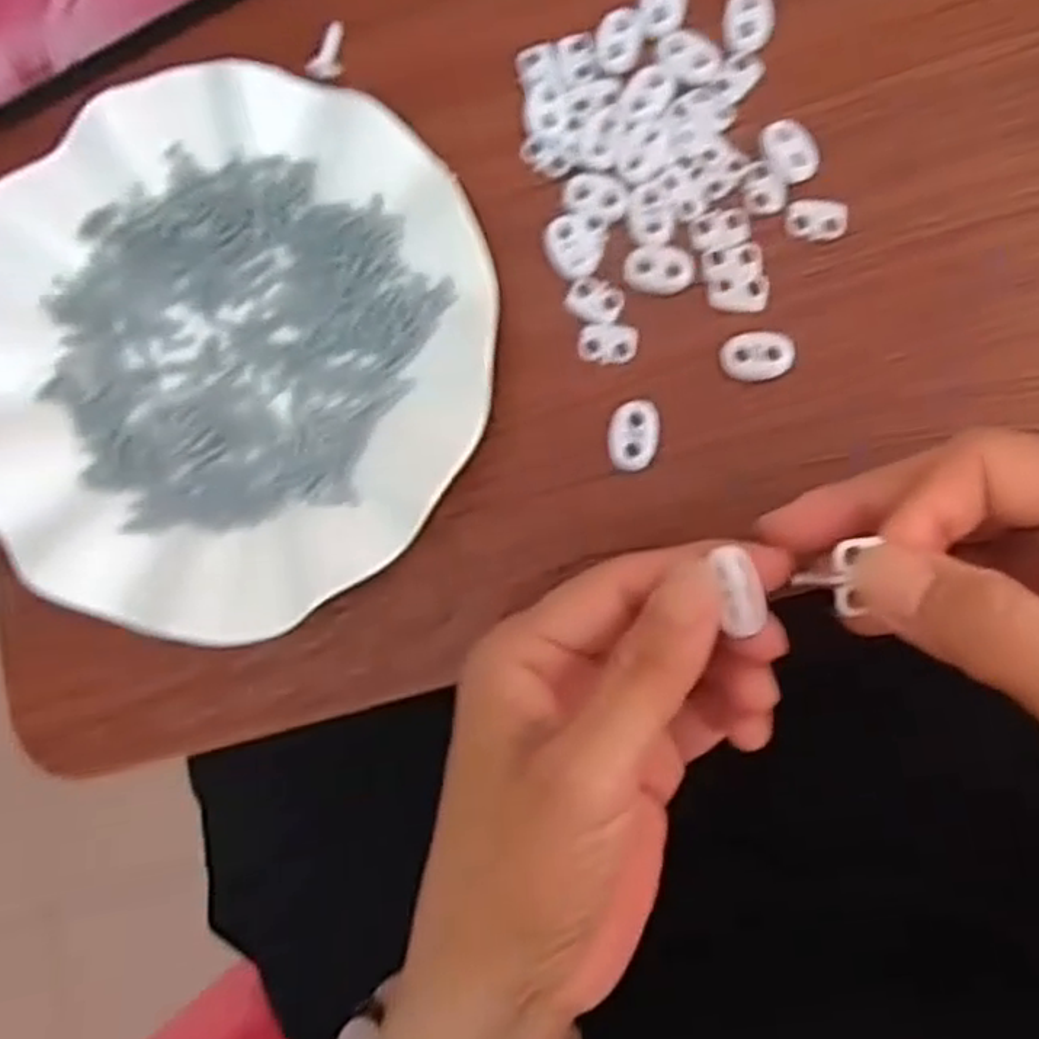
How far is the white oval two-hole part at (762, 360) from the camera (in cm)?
31.8
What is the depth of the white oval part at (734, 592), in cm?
23.0
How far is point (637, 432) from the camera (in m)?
0.316
